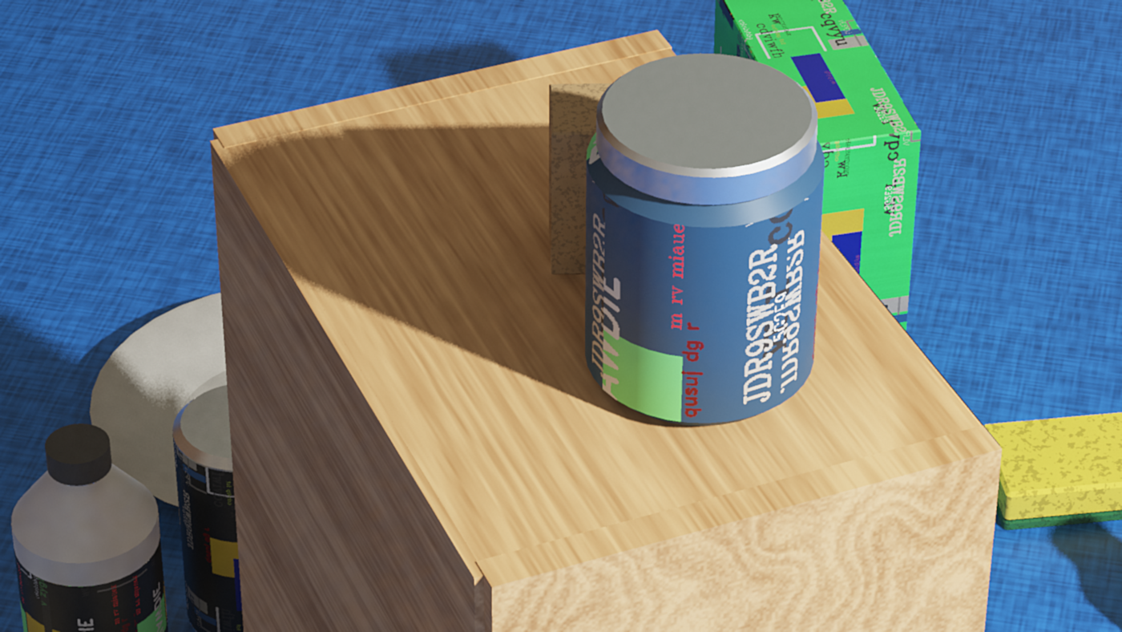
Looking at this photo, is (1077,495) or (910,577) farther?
(1077,495)

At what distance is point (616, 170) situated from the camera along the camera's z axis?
1194 millimetres

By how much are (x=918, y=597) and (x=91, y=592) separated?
0.526 metres

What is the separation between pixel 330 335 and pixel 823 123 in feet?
1.653

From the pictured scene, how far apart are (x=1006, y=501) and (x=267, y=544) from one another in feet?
1.616

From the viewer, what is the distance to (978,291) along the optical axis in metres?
1.982

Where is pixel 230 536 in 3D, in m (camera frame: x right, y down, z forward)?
(-0.158, 0.105, 1.692)

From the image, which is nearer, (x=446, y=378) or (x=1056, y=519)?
(x=446, y=378)

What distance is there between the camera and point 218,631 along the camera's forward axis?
5.683 ft

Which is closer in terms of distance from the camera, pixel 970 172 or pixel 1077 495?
pixel 1077 495

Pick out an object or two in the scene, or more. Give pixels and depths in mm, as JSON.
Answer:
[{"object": "jar", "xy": [703, 239], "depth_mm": 1188}]

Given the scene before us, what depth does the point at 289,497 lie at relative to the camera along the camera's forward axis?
1.399 m

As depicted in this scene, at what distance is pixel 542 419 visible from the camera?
1245mm

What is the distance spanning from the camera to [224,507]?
168.2cm

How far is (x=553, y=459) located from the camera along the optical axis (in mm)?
1227

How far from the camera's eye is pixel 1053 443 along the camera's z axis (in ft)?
6.017

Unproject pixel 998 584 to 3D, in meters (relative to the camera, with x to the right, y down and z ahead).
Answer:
(0.220, 0.135, 1.783)

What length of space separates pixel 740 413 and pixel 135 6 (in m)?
1.066
